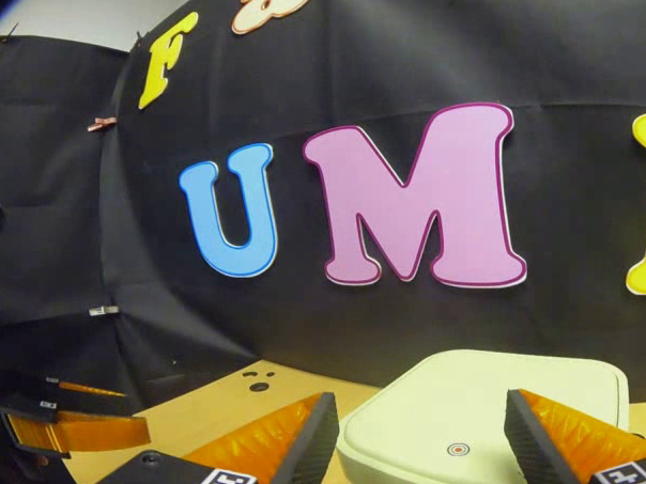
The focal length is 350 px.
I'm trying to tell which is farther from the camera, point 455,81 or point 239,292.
Point 239,292
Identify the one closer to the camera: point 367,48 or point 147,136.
Point 367,48
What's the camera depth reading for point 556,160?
35.1 centimetres
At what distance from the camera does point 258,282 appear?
76.8 centimetres
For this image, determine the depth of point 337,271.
61.8 centimetres
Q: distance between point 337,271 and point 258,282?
23.3 centimetres
